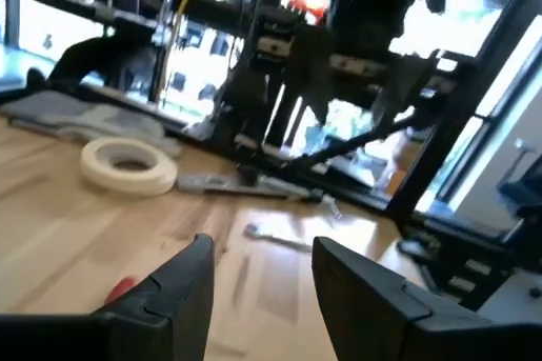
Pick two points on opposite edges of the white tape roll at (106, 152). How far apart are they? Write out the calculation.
Actual span ≈ 12.7 cm
Edges: (81, 156), (176, 175)
Span in pixels = √((176 − 81)² + (175 − 156)²) = 97 px
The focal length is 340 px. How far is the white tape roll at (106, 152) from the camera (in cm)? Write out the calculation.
Distance from the camera = focal length × actual span / span in pixels = 340 × 12.7 / 97 = 44.5 cm
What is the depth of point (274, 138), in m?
0.710
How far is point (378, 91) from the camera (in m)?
0.299
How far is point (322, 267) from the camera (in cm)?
9.4
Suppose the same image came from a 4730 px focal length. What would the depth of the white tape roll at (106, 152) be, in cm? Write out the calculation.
Distance from the camera = focal length × actual span / span in pixels = 4730 × 12.7 / 97 = 619.3 cm
